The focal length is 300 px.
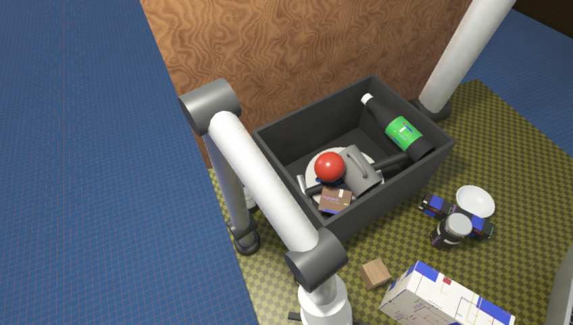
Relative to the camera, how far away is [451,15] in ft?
3.705

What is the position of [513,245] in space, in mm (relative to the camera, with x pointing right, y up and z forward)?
(602, -220, 802)

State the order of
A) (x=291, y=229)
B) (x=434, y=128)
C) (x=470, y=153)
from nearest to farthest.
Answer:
(x=291, y=229), (x=434, y=128), (x=470, y=153)

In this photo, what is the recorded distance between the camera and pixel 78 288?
5.175 ft

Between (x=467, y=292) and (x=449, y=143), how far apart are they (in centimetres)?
33.8

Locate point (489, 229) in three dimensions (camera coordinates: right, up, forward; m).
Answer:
(0.524, -0.172, 0.779)

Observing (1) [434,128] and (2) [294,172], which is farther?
(2) [294,172]

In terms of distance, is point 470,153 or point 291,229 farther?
point 470,153

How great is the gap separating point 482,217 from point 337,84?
66.2 cm

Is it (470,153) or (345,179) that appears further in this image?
(470,153)

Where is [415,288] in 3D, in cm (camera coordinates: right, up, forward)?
(23.3, -22.7, 54.4)

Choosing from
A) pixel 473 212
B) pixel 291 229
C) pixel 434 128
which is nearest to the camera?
pixel 291 229

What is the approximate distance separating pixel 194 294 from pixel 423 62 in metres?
1.547

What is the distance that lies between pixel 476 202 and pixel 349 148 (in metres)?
0.427

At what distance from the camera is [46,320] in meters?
1.492

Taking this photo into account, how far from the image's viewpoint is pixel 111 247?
1700 mm

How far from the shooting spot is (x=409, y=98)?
1452mm

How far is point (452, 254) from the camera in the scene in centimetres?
78.9

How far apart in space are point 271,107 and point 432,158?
0.607 metres

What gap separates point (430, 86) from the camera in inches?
33.54

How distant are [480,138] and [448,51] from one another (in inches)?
15.82

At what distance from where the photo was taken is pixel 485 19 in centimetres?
65.2

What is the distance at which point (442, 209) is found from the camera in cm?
81.2
